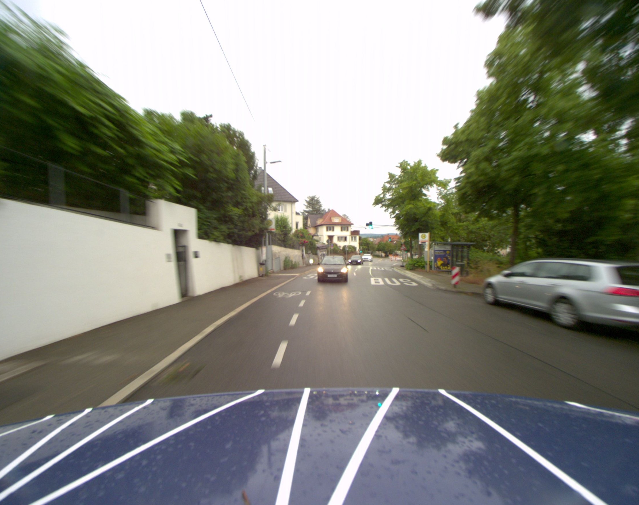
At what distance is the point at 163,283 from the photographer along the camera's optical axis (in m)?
7.13

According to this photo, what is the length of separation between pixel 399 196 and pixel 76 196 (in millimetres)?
25458

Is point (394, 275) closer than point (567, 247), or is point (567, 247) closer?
point (567, 247)

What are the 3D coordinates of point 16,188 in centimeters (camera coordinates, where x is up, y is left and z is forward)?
(133, 633, 517)

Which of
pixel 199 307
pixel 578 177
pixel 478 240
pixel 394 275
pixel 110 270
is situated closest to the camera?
pixel 110 270

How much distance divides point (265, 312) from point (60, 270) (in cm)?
449

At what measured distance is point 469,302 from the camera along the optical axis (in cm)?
942

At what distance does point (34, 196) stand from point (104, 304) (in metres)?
3.14

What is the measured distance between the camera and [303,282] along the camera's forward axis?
15.0 meters

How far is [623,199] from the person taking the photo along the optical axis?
9.45 metres

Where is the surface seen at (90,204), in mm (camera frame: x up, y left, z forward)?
(1317, 6308, 6895)

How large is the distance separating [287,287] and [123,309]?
24.9ft

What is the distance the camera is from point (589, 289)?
5.22 metres

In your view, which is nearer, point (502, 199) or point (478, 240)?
point (502, 199)

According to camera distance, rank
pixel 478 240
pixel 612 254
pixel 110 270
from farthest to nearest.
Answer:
pixel 478 240 → pixel 612 254 → pixel 110 270

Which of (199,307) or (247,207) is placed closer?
(199,307)

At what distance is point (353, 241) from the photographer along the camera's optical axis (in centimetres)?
7353

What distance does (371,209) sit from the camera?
93.4 feet

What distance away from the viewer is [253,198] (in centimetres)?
1415

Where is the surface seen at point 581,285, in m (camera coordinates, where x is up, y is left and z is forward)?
(-0.67, -5.34, 5.63)

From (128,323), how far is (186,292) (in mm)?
2966

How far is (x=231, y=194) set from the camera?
11.4m

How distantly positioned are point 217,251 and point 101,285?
5.96 m
